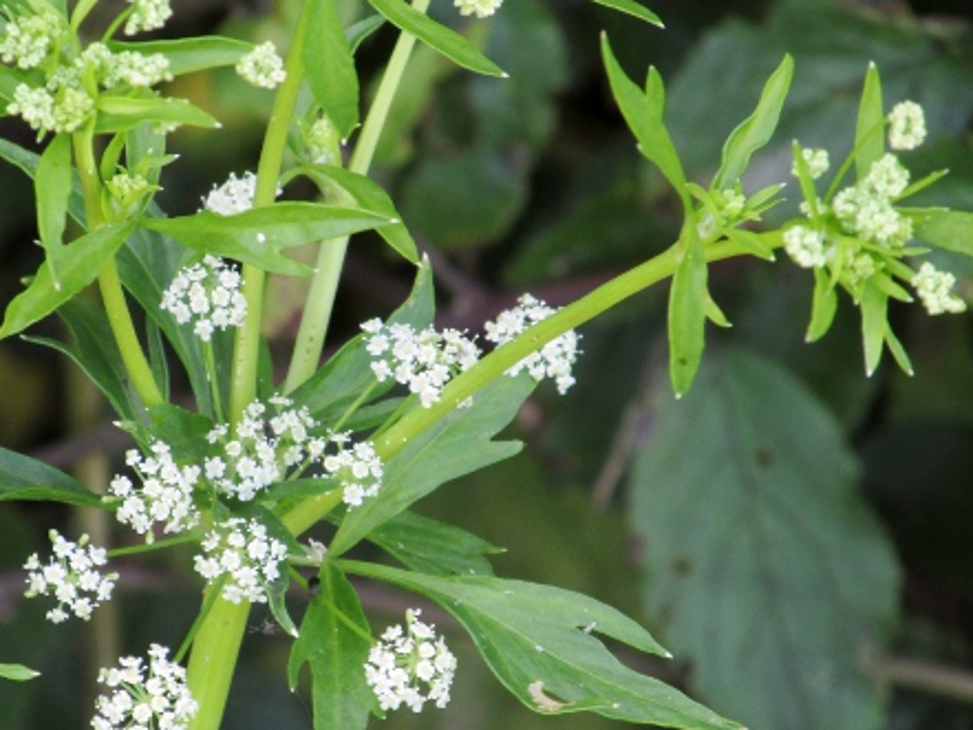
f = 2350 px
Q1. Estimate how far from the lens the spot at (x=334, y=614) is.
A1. I'd estimate 34.5 cm.

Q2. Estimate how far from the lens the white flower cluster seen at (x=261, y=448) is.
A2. I'd estimate 33.9 cm.

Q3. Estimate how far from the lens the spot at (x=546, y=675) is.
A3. I'd estimate 34.3 cm.

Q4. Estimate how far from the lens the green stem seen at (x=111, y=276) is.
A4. I'd estimate 33.3 cm.

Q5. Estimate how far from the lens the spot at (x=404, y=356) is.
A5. I'd estimate 34.4 cm.

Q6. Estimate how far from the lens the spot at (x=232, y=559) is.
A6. I'd estimate 33.1 cm.

